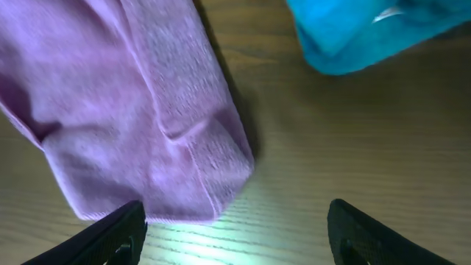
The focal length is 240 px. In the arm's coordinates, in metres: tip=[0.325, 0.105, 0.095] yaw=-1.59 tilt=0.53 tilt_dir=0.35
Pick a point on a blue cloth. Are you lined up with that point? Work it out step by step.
Blue cloth: at (347, 43)
Spot straight below the gripper: (259, 181)
Gap right in the picture ~ 0.064 m
Gap up in the picture ~ 0.102 m
Picture right, in the arm's axes = (cos(yaw), sin(yaw)) = (cos(-1.59), sin(-1.59)) = (-0.019, -1.000)
Picture up, in the arm's axes = (-sin(yaw), cos(yaw)) = (1.000, -0.019)
Move = gap right * picture right + gap up * picture up = 0.064 * (-0.019, -1.000) + 0.102 * (1.000, -0.019) = (0.101, -0.066) m
Goal = tip + move = (0.325, 0.105) + (0.101, -0.066) = (0.426, 0.039) m
Distance to move = sqrt(0.101**2 + (-0.066)**2) = 0.121 m
Lined up (within 0.02 m)? 0.121 >= 0.02, so no
